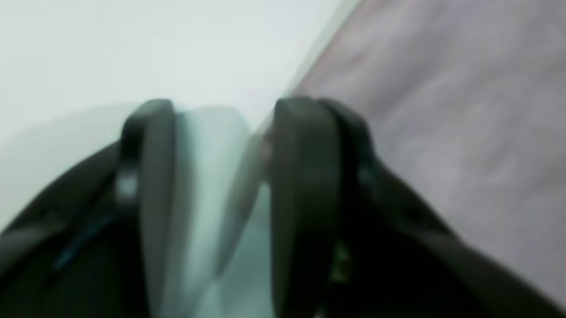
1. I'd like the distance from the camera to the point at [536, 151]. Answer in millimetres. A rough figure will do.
Around 165 mm.
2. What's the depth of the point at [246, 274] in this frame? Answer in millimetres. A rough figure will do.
Around 127 mm.
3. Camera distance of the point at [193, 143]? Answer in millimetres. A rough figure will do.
Around 121 mm.
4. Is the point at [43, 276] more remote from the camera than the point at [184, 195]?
No.
